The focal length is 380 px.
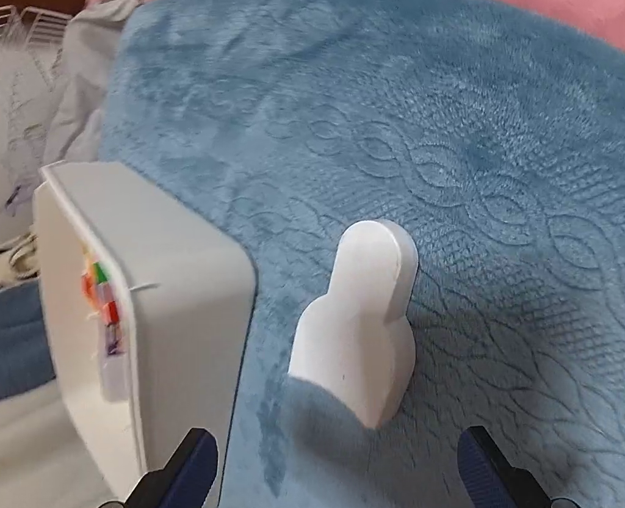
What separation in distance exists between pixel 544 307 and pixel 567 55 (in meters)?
0.086

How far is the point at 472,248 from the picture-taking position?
0.122 meters

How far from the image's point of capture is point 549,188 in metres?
0.101

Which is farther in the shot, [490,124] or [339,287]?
[339,287]

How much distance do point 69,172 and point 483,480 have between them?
33.5 cm

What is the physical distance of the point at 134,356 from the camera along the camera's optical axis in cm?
15.0

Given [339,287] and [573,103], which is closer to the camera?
[573,103]

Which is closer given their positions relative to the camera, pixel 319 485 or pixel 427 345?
pixel 427 345

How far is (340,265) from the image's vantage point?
0.140 metres

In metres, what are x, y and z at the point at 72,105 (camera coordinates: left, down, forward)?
(0.519, -0.354, 0.661)

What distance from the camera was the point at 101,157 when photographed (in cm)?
35.7

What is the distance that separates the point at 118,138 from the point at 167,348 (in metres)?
0.251

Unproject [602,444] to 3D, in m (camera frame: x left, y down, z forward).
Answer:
(-0.102, 0.061, 0.090)

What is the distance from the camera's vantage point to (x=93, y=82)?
634 mm

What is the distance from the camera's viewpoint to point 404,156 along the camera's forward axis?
13.6 centimetres

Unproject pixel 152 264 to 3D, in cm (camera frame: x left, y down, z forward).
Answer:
(7.6, 0.2, 16.9)

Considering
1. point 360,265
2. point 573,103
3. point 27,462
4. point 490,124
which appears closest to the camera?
point 573,103

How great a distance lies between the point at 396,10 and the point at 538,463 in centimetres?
18.5

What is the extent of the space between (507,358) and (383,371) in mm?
47

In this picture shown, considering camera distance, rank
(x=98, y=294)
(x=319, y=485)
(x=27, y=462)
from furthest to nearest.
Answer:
1. (x=27, y=462)
2. (x=98, y=294)
3. (x=319, y=485)

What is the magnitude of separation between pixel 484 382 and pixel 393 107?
109mm

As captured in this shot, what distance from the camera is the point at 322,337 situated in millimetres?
147

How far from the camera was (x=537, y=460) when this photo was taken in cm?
10.8
